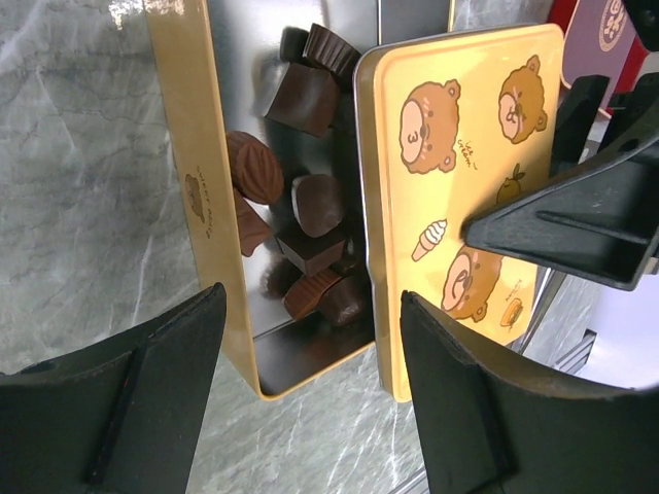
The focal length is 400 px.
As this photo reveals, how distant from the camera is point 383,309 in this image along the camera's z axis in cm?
19.9

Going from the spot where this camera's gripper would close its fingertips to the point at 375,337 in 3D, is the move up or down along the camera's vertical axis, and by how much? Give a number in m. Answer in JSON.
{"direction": "down", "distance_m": 0.031}

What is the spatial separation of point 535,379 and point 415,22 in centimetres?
21.7

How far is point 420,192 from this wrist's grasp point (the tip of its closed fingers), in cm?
7.2

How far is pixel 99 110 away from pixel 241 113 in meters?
0.058

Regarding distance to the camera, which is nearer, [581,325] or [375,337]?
[375,337]

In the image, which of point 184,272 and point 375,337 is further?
point 375,337

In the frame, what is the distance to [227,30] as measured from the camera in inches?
6.52

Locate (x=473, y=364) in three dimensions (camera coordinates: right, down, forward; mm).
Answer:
(29, 23, 81)

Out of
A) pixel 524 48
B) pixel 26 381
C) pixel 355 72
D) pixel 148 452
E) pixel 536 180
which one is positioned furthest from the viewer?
pixel 536 180

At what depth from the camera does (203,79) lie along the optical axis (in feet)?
0.408

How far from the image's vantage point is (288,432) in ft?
0.944

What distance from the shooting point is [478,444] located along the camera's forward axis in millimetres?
73

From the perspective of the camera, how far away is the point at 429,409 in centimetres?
10.7

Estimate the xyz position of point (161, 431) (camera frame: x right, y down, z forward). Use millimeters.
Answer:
(-39, 43, 94)

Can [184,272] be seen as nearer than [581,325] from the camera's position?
Yes

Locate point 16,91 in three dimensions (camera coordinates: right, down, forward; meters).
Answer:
(-0.103, -0.053, 0.133)

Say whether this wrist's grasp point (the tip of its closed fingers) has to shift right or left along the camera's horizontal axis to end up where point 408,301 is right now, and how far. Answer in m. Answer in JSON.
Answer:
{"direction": "right", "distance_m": 0.033}

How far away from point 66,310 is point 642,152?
0.254 metres

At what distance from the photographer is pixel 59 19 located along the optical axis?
0.133m

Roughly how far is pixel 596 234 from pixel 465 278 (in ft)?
0.212

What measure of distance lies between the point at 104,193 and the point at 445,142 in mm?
146

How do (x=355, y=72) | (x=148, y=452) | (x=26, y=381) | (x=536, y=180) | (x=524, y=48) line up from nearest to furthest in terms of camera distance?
(x=26, y=381) < (x=148, y=452) < (x=355, y=72) < (x=524, y=48) < (x=536, y=180)

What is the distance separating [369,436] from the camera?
361mm

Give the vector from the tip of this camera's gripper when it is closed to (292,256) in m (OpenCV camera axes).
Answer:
(-0.012, -0.014, 0.062)

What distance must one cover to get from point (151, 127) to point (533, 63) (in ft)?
0.586

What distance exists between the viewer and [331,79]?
173mm
